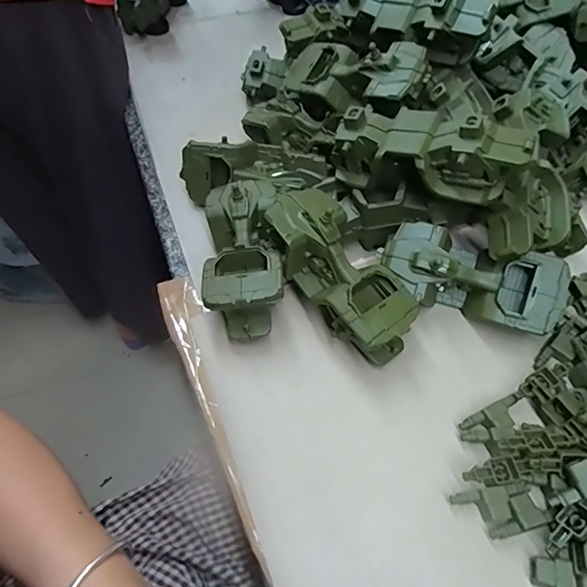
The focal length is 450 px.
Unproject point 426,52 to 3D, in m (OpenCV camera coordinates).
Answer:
(0.150, -0.271, 0.507)

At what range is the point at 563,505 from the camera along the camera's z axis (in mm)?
357

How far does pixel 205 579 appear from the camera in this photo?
1.593 ft

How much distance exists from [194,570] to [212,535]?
0.129 ft

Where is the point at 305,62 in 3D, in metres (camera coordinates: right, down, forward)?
(0.015, -0.297, 0.582)

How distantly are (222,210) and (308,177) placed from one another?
109 mm

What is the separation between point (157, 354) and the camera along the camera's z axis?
1273 millimetres

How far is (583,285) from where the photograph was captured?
0.499 meters

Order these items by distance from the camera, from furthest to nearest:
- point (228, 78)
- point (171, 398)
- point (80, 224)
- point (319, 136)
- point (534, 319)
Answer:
1. point (171, 398)
2. point (80, 224)
3. point (228, 78)
4. point (319, 136)
5. point (534, 319)

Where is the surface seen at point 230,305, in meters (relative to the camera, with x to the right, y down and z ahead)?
(-0.059, 0.011, 0.419)

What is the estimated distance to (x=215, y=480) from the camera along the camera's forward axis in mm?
541

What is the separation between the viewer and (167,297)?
0.495 m

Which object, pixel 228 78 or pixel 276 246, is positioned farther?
pixel 228 78

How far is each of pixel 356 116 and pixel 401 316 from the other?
204 millimetres

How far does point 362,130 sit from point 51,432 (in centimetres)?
111.4

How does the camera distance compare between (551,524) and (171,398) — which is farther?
(171,398)

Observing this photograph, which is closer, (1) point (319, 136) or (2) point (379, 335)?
(2) point (379, 335)

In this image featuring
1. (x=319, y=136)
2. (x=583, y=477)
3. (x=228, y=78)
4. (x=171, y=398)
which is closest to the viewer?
(x=583, y=477)

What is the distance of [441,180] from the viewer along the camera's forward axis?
43.9 centimetres

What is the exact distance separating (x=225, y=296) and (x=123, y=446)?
89.8 cm

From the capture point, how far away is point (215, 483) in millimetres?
540

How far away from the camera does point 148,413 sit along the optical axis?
1174 mm

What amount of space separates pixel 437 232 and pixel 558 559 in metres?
0.293
